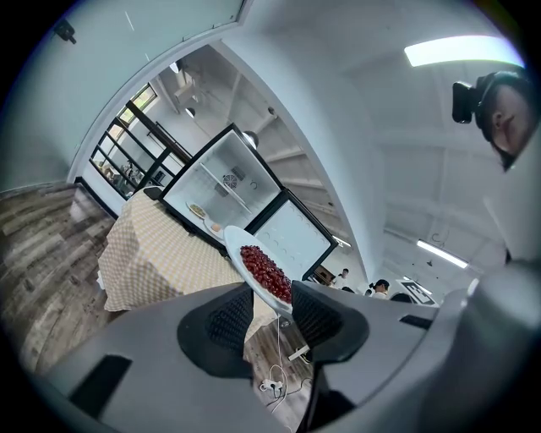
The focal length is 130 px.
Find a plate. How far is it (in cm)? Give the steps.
Position in the image: (190, 203)
Edge pixels: (186, 201), (205, 217)
Size in pixels = sqrt((205 - 186)**2 + (217 - 201)**2) = 25 px
Real size ~ 12.5 cm
Depth = focal length * real size / size in pixels = 130 * 12.5 / 25 = 65.0 cm
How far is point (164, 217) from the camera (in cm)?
45.7
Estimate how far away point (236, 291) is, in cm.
8.8
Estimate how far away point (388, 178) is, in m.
2.349
